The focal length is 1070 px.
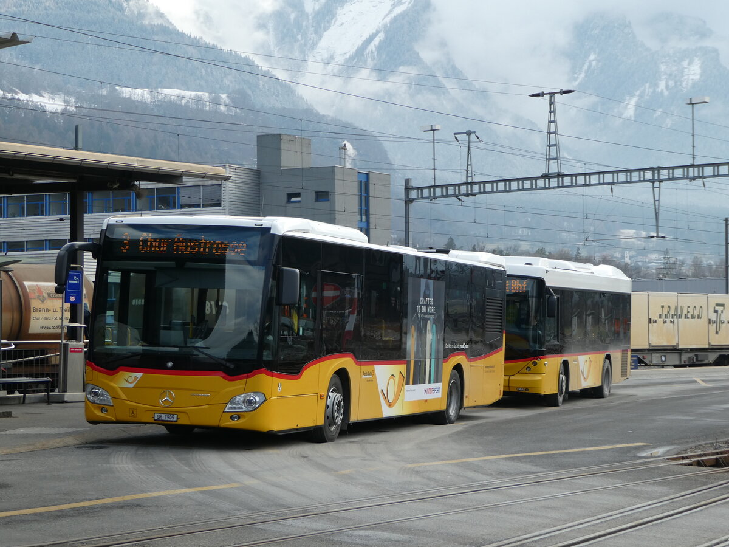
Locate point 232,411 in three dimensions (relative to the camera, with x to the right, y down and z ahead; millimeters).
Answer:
(-1543, 1614, 12500)

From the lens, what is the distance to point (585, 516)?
9023 millimetres

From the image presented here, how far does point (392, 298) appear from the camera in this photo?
1598cm

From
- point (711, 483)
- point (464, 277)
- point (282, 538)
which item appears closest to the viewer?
point (282, 538)

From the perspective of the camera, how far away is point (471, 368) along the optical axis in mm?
19281

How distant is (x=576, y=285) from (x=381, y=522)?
1710 cm

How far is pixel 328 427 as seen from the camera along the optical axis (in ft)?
46.3

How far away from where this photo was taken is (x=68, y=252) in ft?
42.3

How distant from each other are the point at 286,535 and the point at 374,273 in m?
8.02

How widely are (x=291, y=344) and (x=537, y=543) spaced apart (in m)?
5.84

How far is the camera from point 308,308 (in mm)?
13570

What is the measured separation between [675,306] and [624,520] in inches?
1644

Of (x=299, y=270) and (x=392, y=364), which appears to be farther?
(x=392, y=364)

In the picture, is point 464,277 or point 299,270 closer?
point 299,270

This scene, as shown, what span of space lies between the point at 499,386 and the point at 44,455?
35.3ft

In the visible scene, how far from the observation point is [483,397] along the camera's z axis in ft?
65.5

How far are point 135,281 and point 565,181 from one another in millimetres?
34907

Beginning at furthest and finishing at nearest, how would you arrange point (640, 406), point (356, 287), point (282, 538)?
point (640, 406), point (356, 287), point (282, 538)

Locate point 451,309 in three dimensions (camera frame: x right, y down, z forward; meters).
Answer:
(1.50, 0.62, 18.34)

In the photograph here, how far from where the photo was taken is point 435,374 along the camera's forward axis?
1758cm

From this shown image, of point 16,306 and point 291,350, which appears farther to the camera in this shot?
point 16,306

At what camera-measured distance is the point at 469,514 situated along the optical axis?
8945 mm

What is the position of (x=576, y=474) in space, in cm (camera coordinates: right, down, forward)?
(237, 225, 1194)
